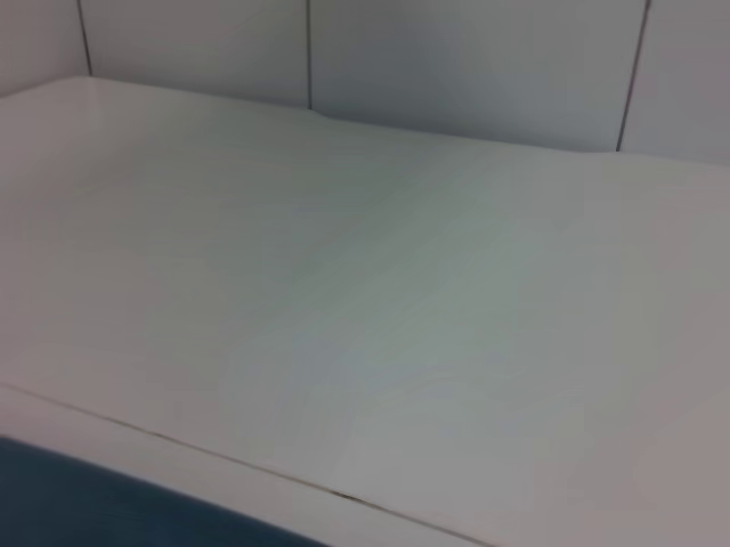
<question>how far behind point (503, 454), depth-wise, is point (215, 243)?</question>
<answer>Around 21.2 centimetres, I think.</answer>
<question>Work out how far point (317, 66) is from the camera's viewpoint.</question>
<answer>It's roughly 89.3 centimetres from the lens.</answer>
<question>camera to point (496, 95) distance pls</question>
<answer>About 81.8 centimetres.</answer>
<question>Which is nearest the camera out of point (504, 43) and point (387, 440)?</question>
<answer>That's point (387, 440).</answer>
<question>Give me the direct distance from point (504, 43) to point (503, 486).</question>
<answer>Around 57.7 centimetres.</answer>
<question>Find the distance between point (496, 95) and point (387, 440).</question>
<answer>Straight line: 54.9 centimetres.</answer>
